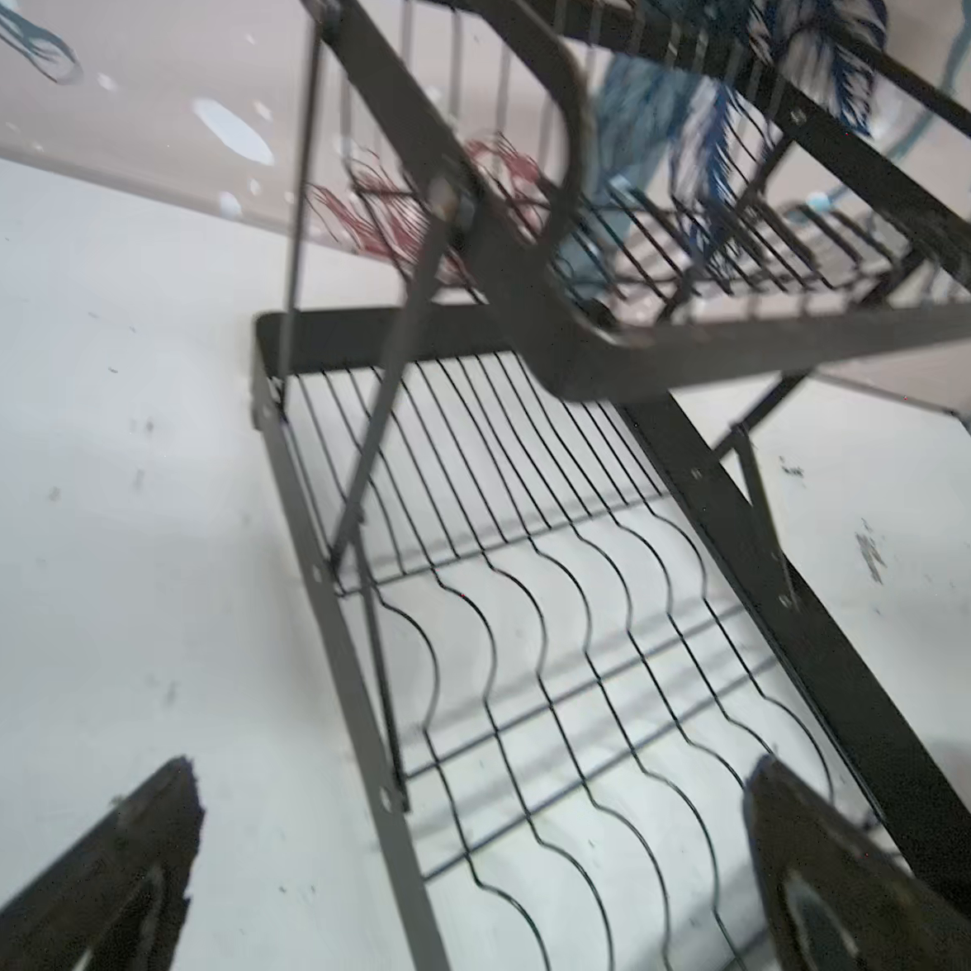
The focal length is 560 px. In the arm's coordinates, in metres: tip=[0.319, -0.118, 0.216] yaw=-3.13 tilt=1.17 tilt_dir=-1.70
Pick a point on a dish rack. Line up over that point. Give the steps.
Dish rack: pixel (584, 642)
Going straight down, the gripper lands at: (315, 887)
Gap right in the picture ≈ 0.144 m
Gap up in the picture ≈ 0.116 m
Picture right, in the arm's axes = (cos(yaw), sin(yaw)) = (cos(-3.13), sin(-3.13)) = (-1.000, -0.012)
Picture up, in the arm's axes = (-sin(yaw), cos(yaw)) = (0.012, -1.000)
Move = gap right × picture right + gap up × picture up = 0.144 × (-1.000, -0.012) + 0.116 × (0.012, -1.000) = (-0.143, -0.118) m
Goal = tip + move = (0.319, -0.118) + (-0.143, -0.118) = (0.176, -0.236) m
Length of the move = √((-0.143)² + (-0.118)²) = 0.185 m
Lined up before the move (within 0.02 m)? 0.185 ≥ 0.02, so no
